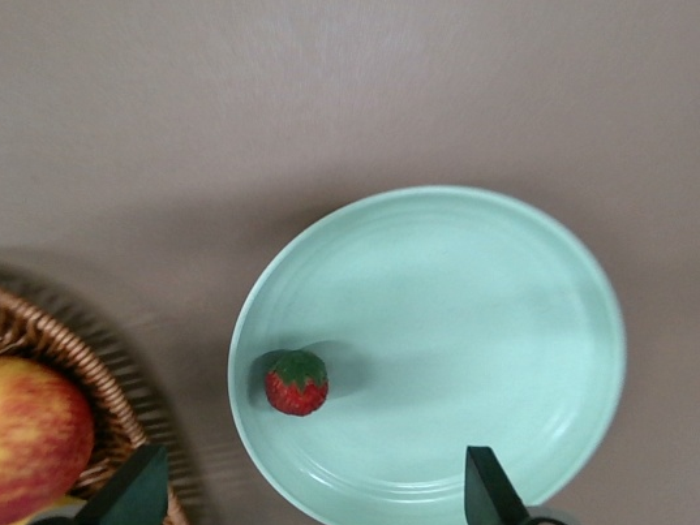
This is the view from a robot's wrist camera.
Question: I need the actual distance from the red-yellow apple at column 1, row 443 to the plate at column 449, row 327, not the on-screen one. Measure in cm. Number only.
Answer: 20.9

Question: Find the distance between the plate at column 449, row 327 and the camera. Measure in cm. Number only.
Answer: 27.0

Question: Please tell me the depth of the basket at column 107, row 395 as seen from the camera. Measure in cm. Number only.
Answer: 23.7

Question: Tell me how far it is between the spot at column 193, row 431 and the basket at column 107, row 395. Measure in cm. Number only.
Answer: 6.4

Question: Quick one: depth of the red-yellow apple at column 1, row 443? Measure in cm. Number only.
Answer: 20.2

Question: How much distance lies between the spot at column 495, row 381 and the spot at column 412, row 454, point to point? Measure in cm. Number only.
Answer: 6.4

